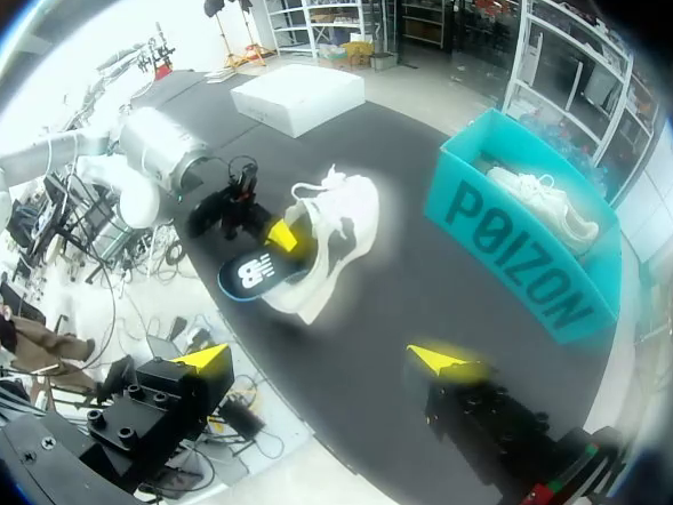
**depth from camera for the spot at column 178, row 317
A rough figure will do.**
116 centimeters.

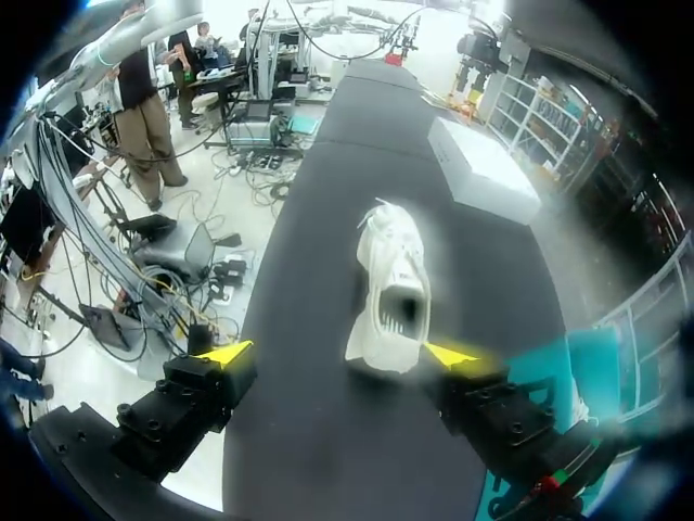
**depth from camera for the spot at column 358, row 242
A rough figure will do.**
40 centimeters.

